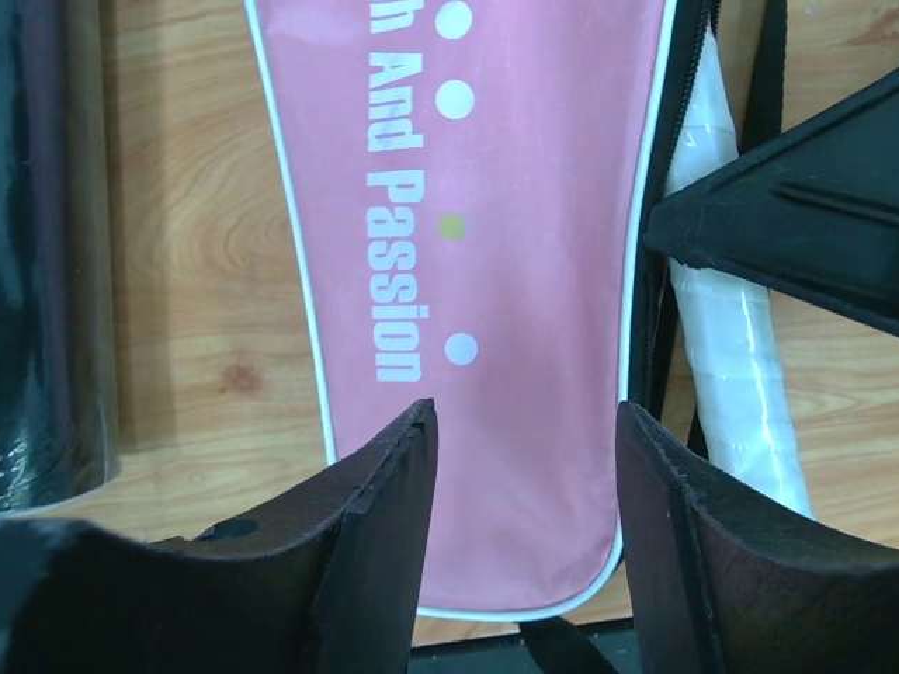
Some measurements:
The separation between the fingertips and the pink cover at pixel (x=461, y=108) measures 9.6 cm.
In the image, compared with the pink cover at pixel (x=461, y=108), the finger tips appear lower.
